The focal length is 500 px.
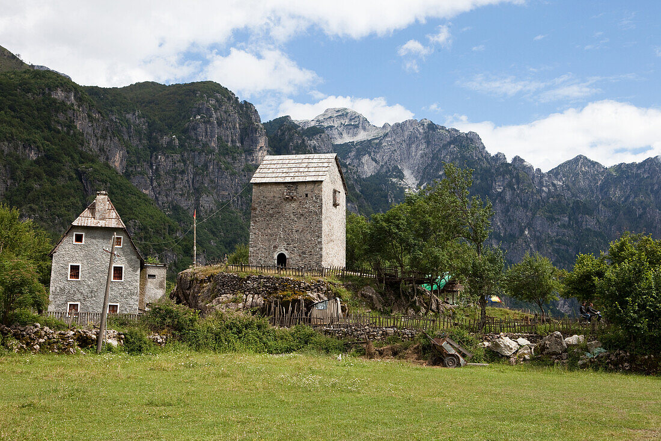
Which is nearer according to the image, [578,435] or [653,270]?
[578,435]

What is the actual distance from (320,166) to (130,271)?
19436 millimetres

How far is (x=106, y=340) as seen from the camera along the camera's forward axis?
27609 millimetres

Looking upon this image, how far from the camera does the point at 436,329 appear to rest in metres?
28.7

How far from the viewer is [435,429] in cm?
1201

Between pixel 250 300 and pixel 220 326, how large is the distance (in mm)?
7584

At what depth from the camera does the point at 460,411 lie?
559 inches

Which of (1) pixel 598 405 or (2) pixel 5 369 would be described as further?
(2) pixel 5 369

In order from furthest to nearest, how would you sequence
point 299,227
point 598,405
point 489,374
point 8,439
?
1. point 299,227
2. point 489,374
3. point 598,405
4. point 8,439

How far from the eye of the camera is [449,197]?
3906cm

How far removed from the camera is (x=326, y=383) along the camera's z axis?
1830cm

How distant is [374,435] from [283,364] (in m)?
12.6

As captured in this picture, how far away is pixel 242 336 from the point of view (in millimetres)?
30438

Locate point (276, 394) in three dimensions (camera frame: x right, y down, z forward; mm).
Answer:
(-1761, 5688, 16234)

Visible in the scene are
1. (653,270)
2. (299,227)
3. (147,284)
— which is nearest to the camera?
(653,270)

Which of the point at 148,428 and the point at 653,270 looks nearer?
the point at 148,428

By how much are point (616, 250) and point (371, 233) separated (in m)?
20.3

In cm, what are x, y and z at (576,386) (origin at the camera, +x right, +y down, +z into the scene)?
(948, 639, 1909)

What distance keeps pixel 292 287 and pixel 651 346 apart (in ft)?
76.3

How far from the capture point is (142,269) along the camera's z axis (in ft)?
153

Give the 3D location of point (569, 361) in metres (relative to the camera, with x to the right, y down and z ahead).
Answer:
(12.16, 7.16, 25.23)

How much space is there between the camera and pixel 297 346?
30.2 metres

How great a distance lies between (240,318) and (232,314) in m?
0.87
